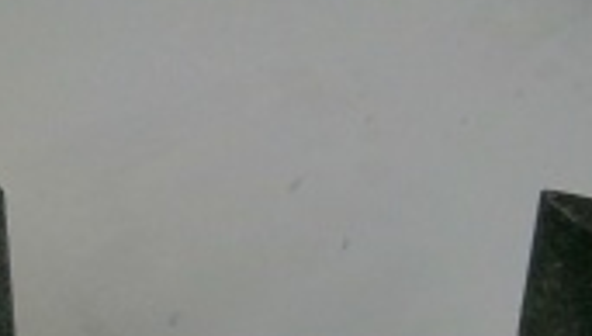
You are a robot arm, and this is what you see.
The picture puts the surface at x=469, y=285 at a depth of 8.1 inches.
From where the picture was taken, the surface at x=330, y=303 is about 7.5 inches away.
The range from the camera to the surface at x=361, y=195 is 8.5 inches.
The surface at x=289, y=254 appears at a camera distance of 7.8 inches.
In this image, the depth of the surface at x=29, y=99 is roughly 8.4 inches.
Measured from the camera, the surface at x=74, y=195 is 7.7 inches away.
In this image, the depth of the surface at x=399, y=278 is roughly 7.9 inches.
